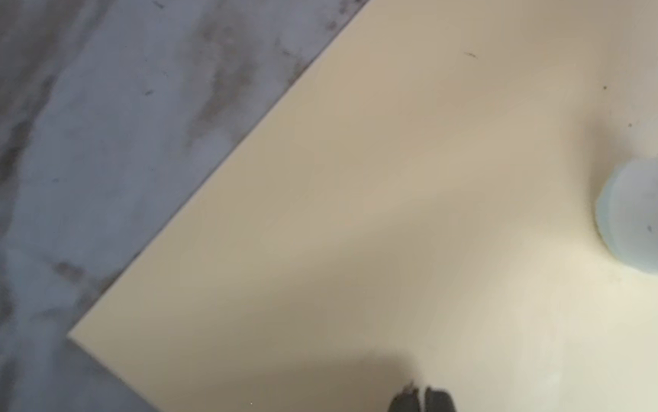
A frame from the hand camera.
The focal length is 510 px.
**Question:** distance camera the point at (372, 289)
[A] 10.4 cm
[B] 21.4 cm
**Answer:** [A]

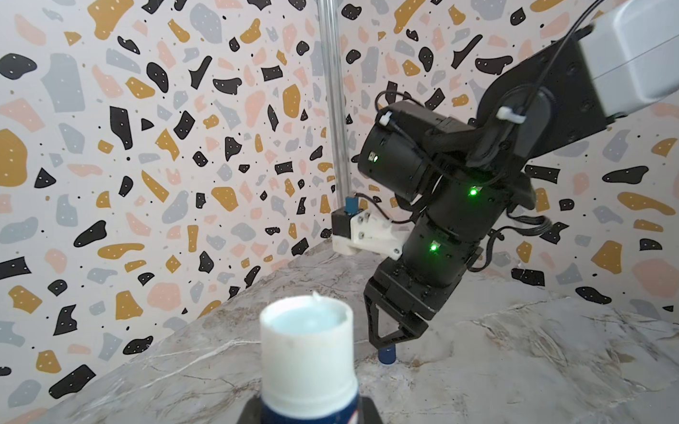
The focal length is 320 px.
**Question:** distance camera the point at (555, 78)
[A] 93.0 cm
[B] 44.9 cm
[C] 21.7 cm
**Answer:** [C]

